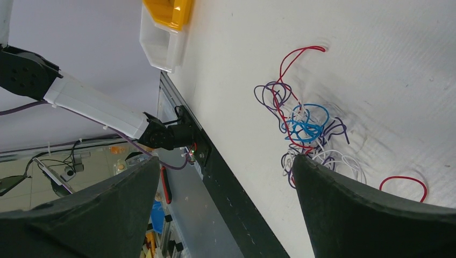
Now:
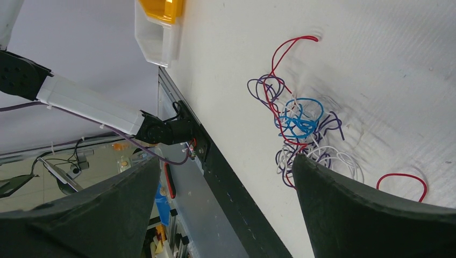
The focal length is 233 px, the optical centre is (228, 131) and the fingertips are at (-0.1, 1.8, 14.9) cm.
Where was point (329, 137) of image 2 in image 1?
[333, 142]
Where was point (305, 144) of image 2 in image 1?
[310, 148]
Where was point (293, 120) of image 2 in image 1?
[301, 124]
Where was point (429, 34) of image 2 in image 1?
[430, 47]
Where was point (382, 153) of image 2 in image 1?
[385, 158]
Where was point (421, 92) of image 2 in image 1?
[422, 100]
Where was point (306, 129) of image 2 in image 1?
[312, 134]
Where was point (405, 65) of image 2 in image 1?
[407, 76]
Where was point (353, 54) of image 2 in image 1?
[358, 64]
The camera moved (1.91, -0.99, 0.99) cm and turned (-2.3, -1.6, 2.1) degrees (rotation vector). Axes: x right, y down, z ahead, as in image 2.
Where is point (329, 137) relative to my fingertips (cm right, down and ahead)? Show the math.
Match in image 1: (333, 142)
Lens distortion: small
Without the rotation = (333, 142) rotated by (2.3, 1.6, -2.1) degrees = (341, 129)
Parallax in x = 341 - 329 = 12 px
Pixels from centre = 341 - 228 = 113 px
Depth = (focal length × move right - pixels from centre × move ahead) / parallax = (233 × 1.91 - 113 × 0.99) / 12 = (445.03 - 111.87) / 12 = 333.16 / 12 = 27.8 cm
Right of the camera = (x - centre x) × depth / focal length = (329 - 228) × 27.8 / 233 = 12.1 cm
Down from the camera = (y - centre y) × depth / focal length = (137 - 131) × 27.8 / 233 = 0.7 cm
From the fingertips = (right, down, depth) - fingertips = (12.1, 0.7, 27.8) - (-0.1, 1.8, 14.9) = (12.2, -1.1, 12.9) cm
If I closed now, would that point be between the fingertips? no
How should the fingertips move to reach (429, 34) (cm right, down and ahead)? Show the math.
Match in image 1: (430, 47)
Lens distortion: small
Without the rotation = (430, 47) rotated by (2.3, 1.6, -2.1) degrees = (442, 26)
Parallax in x = 442 - 429 = 13 px
Pixels from centre = 442 - 228 = 214 px
Depth = (focal length × move right - pixels from centre × move ahead) / parallax = (233 × 1.91 - 214 × 0.99) / 13 = (445.03 - 211.86) / 13 = 233.17 / 13 = 17.9 cm
Right of the camera ≈ 15.6 cm
Down from the camera ≈ -7.5 cm
From the fingertips = (right, down, depth) - fingertips = (15.6, -7.5, 17.9) - (-0.1, 1.8, 14.9) = (15.7, -9.3, 3.0) cm
If I closed now, would that point be between the fingertips? no
